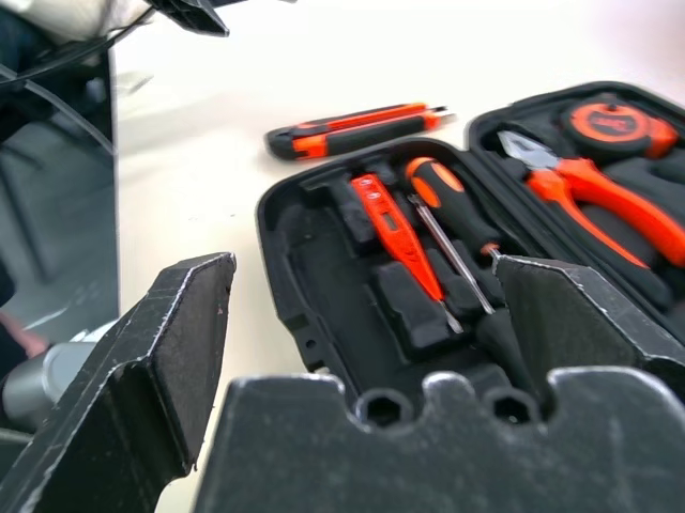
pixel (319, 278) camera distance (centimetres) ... 24.7
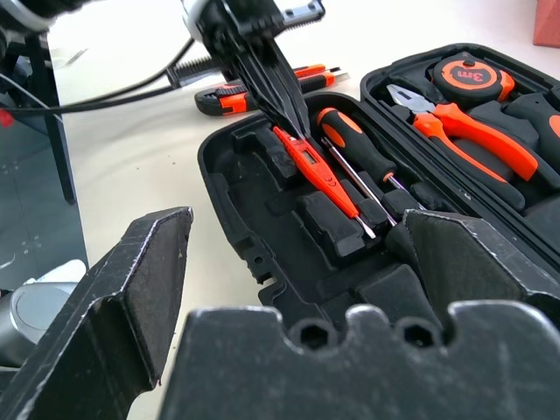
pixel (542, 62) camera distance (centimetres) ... 35.6
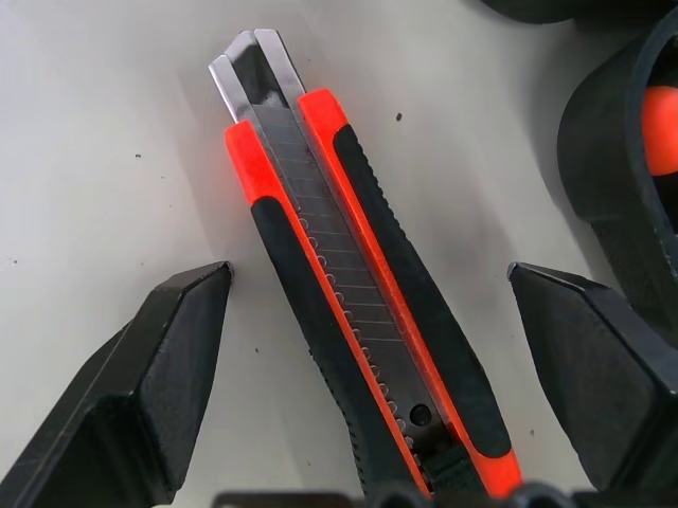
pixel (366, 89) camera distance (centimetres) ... 10.7
